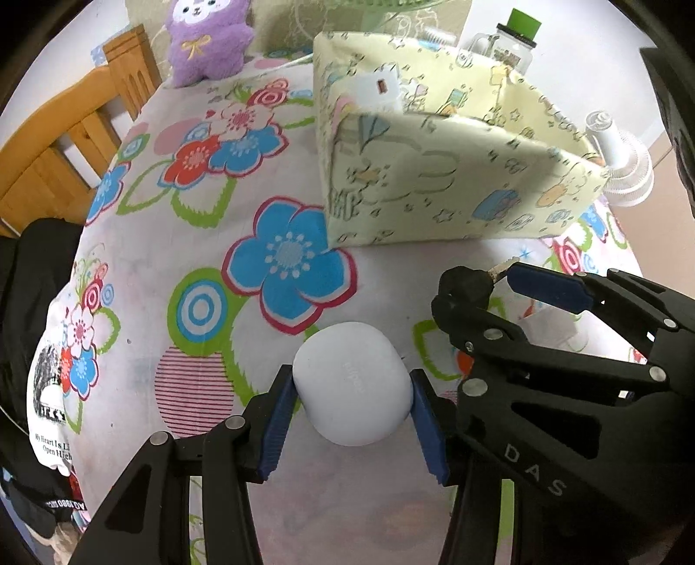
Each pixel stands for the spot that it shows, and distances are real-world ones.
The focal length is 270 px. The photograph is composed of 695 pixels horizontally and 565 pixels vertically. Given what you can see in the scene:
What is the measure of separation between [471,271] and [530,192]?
64 millimetres

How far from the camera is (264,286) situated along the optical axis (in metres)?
0.157

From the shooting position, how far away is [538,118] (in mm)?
149

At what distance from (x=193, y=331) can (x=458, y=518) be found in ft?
0.528

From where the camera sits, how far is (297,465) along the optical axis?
0.416 feet

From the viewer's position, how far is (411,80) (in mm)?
168

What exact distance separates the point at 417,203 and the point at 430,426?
105 mm

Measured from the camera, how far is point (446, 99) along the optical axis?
0.188 meters

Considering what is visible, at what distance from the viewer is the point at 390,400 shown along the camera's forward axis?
97mm

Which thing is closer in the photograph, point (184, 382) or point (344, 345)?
point (344, 345)

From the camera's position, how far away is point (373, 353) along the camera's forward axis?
0.352 ft

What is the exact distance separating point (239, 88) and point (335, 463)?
0.400m

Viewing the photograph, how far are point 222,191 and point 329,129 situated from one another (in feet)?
0.404

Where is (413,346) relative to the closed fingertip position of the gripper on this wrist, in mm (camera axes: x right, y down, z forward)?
(38, -9, 24)

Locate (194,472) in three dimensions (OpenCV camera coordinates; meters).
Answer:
(-0.048, 0.052, 0.060)

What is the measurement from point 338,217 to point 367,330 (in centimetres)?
6.2

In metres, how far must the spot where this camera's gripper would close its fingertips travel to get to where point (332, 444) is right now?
0.044

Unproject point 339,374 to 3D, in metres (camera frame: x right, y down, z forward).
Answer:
(-0.004, 0.028, 0.103)

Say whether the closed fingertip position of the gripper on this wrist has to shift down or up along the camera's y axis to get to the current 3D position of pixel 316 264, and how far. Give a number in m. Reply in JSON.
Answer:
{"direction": "up", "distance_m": 0.059}

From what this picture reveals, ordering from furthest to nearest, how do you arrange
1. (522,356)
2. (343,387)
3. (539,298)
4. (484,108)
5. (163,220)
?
1. (484,108)
2. (163,220)
3. (539,298)
4. (343,387)
5. (522,356)

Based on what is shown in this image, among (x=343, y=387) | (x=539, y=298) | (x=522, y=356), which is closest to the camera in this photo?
(x=522, y=356)

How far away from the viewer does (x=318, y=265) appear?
0.165 metres

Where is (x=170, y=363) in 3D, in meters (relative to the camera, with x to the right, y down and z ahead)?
(-0.112, 0.037, 0.136)

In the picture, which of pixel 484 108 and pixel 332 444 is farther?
pixel 484 108

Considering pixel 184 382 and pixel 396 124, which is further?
pixel 184 382

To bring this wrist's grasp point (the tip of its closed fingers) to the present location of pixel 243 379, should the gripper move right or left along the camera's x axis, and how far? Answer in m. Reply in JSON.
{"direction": "left", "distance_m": 0.060}

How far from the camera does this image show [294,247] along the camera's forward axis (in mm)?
167
